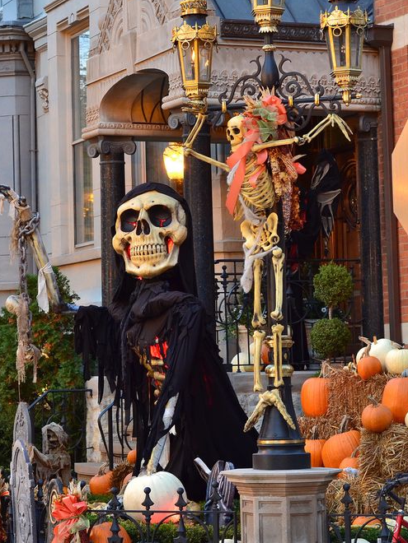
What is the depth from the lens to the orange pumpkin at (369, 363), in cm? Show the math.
Opposite edges: (365, 350), (365, 380)
Actual span parallel to the image plane ≈ 25.0 cm
Span in the image = 380 - 350 = 30 px
Focal length ≈ 1390 px
Distance = focal length × actual span / span in the image = 1390 × 25.0 / 30 = 1158.3 cm
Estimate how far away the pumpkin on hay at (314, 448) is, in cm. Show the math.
Opposite edges: (316, 425), (312, 467)
Actual span parallel to the image plane ≈ 34.5 cm
Span in the image = √((316 - 312)² + (467 - 425)²) = 42 px
Distance = focal length × actual span / span in the image = 1390 × 34.5 / 42 = 1141.8 cm
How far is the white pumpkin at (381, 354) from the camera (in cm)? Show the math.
Opposite edges: (397, 343), (382, 367)
Actual span parallel to the image plane ≈ 24.8 cm
Span in the image = √((397 - 382)² + (367 - 343)²) = 28 px
Distance = focal length × actual span / span in the image = 1390 × 24.8 / 28 = 1231.1 cm
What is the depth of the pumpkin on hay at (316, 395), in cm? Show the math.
Opposite edges: (315, 376), (315, 418)
Actual span parallel to the image plane ≈ 35.4 cm
Span in the image = 418 - 376 = 42 px
Distance = focal length × actual span / span in the image = 1390 × 35.4 / 42 = 1171.6 cm
